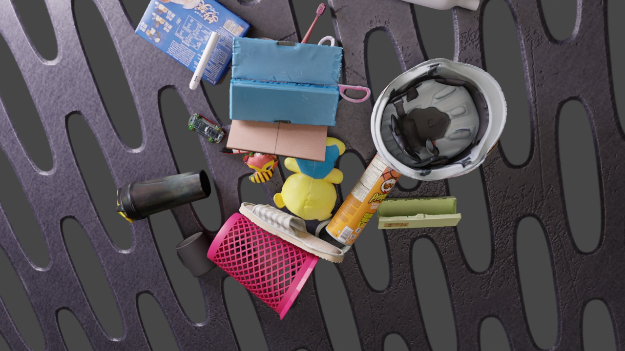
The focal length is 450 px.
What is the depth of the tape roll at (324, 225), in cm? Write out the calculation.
Opposite edges: (322, 220), (345, 252)
Physical span across the line of sight ≈ 9.7 cm
Span in pixels = √((345 − 322)² + (252 − 220)²) = 39 px
Depth = focal length × physical span / span in pixels = 450 × 9.7 / 39 = 111.9 cm
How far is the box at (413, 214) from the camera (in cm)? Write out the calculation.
Opposite edges: (377, 217), (460, 214)
Physical span across the line of sight ≈ 19.6 cm
Span in pixels = √((460 − 377)² + (217 − 214)²) = 83 px
Depth = focal length × physical span / span in pixels = 450 × 19.6 / 83 = 106.3 cm
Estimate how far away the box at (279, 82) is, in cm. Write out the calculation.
Opposite edges: (230, 81), (339, 81)
Physical span across the line of sight ≈ 22.8 cm
Span in pixels = 339 − 230 = 109 px
Depth = focal length × physical span / span in pixels = 450 × 22.8 / 109 = 94.1 cm
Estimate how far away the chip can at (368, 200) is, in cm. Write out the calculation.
Opposite edges: (387, 165), (337, 240)
Physical span across the line of sight ≈ 20.9 cm
Span in pixels = √((387 − 337)² + (240 − 165)²) = 90 px
Depth = focal length × physical span / span in pixels = 450 × 20.9 / 90 = 104.5 cm
